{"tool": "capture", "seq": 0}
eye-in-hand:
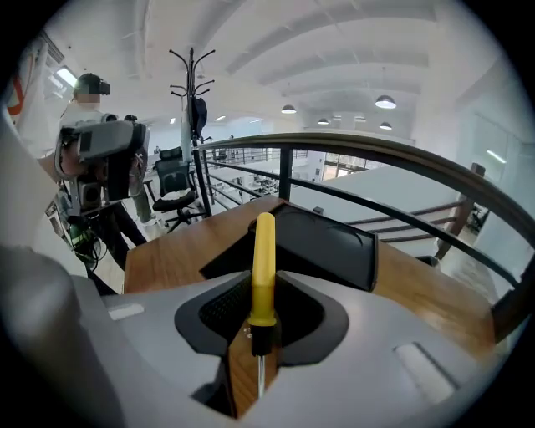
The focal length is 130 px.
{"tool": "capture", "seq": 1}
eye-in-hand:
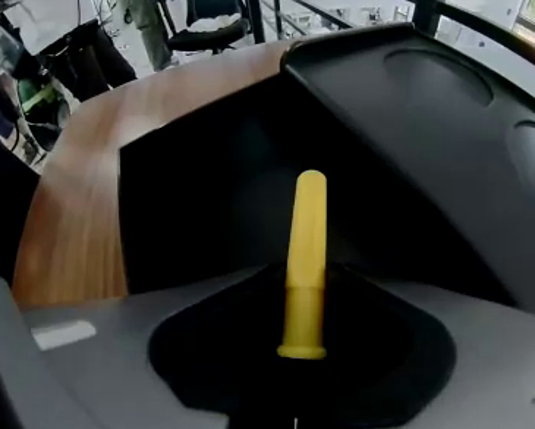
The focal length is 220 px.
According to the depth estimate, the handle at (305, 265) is 10.6 cm from the camera.
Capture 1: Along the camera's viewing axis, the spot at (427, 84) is 10.4 cm out.
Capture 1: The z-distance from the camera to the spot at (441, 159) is 8.1 cm.
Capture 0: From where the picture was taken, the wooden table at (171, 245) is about 30.4 cm away.
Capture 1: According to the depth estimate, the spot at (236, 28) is 115.9 cm from the camera.
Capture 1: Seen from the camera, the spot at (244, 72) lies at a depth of 26.3 cm.
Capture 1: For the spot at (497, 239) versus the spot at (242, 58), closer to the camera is the spot at (497, 239).
